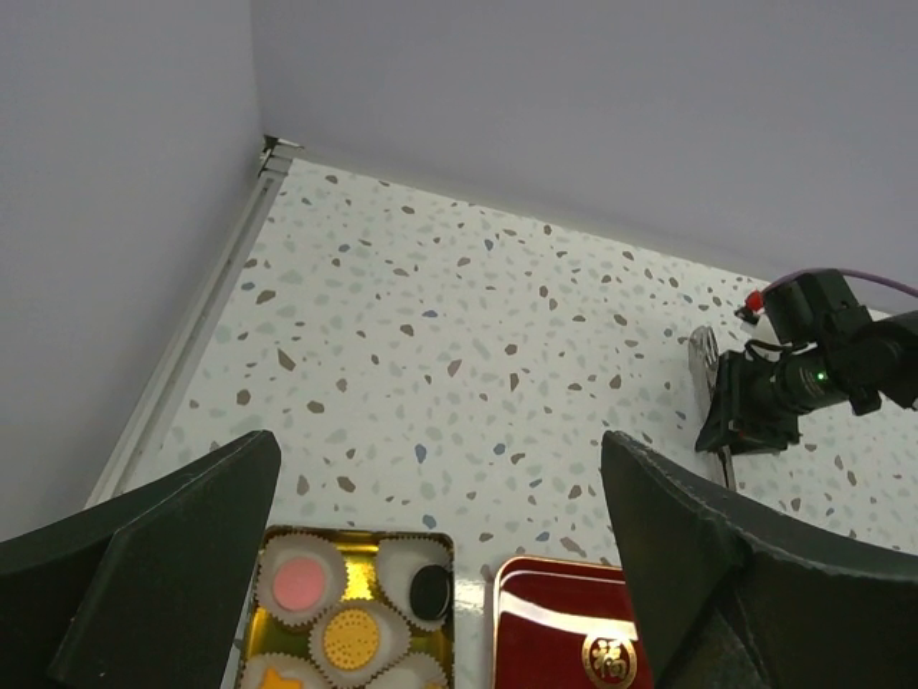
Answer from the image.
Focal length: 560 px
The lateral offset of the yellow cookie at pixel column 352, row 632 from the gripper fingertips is 9.1 cm to the left.
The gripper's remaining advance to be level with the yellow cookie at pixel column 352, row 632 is 5.7 cm.
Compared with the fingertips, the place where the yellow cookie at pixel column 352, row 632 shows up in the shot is lower.
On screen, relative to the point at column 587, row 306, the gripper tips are lower.
